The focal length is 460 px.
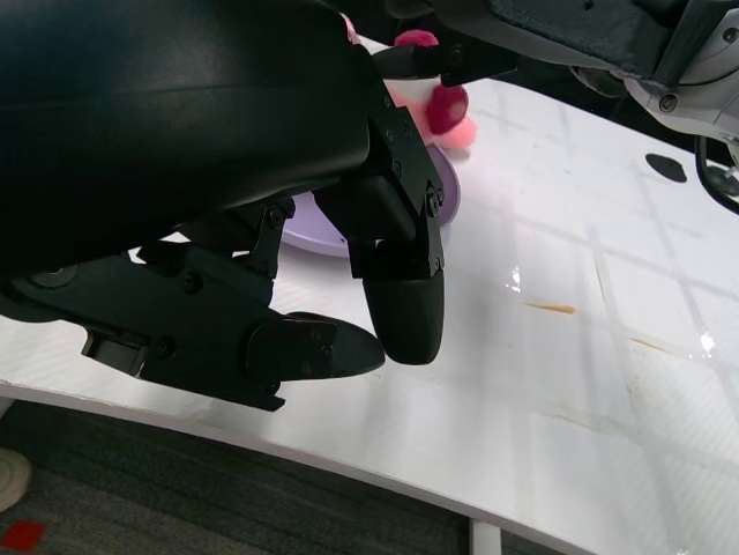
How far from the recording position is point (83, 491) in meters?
0.800

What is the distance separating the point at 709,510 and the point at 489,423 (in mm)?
150

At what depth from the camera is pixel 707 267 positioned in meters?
0.468

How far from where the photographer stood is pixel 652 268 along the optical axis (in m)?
0.432

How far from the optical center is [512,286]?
0.347 meters

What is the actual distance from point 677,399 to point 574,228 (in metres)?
0.172

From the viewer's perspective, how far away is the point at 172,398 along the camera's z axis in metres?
0.219

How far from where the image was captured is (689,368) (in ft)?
1.168

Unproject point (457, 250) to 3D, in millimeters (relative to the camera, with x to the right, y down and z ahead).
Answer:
(63, -21, 353)

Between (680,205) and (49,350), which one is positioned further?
(680,205)

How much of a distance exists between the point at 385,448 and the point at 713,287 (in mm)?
396

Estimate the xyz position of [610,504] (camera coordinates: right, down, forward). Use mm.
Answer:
(133, 129, 257)

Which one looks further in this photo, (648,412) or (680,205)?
(680,205)

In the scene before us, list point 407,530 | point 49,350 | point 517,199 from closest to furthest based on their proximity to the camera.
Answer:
point 49,350, point 517,199, point 407,530

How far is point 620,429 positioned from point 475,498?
0.123 m

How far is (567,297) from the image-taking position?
0.361 metres

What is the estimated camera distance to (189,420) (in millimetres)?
216

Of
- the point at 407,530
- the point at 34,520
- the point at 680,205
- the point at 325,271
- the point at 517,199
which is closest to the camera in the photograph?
the point at 325,271

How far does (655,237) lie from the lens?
1.545 feet

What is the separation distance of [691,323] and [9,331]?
48.2cm

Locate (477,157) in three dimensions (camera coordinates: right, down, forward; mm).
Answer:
(101, -119, 454)

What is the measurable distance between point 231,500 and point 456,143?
2.544ft

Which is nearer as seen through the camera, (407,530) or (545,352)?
(545,352)
